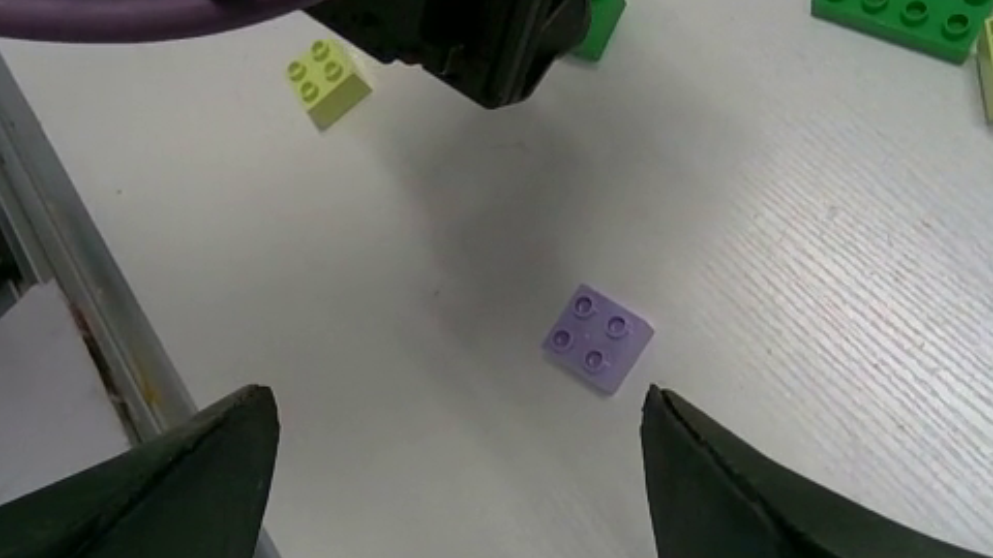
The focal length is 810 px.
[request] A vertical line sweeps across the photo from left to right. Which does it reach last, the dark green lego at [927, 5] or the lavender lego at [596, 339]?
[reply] The dark green lego.
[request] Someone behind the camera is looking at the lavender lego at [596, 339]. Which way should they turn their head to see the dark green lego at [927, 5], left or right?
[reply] Right.
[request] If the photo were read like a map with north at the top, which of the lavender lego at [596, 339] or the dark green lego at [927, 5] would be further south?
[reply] The lavender lego.
